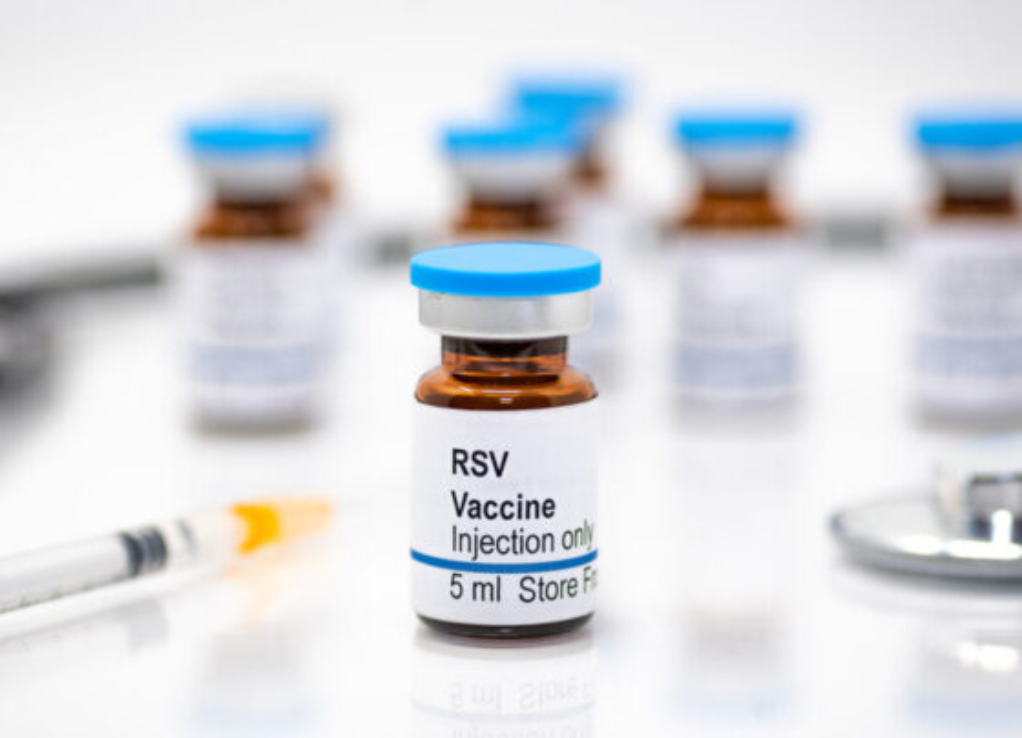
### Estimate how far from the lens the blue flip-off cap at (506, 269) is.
Maybe 0.31 m.

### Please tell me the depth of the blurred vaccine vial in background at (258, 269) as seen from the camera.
The camera is 0.42 m from the blurred vaccine vial in background at (258, 269).

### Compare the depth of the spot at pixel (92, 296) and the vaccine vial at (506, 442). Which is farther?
The spot at pixel (92, 296), by depth.

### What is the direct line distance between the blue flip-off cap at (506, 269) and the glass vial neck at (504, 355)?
About 0.01 m.

